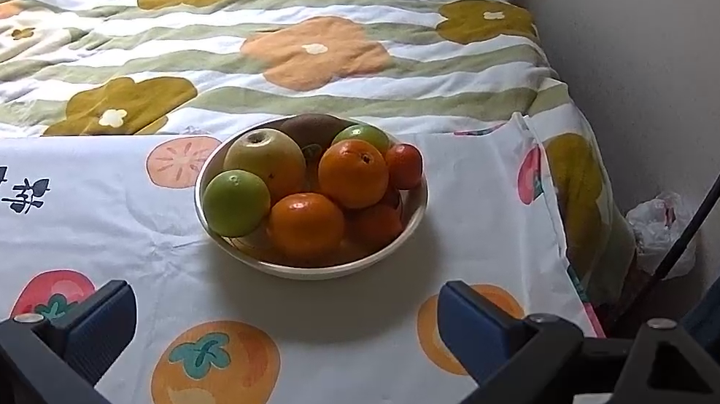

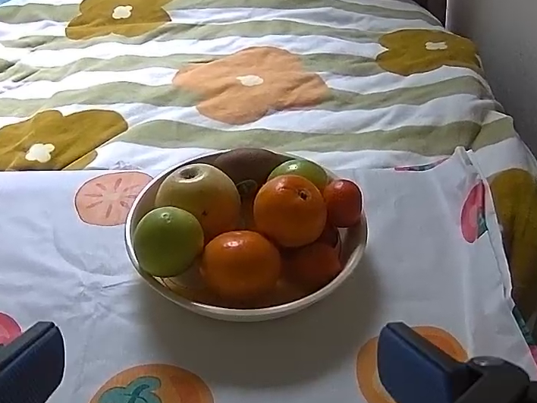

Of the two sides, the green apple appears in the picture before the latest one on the left.
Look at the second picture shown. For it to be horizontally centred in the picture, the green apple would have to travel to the right.
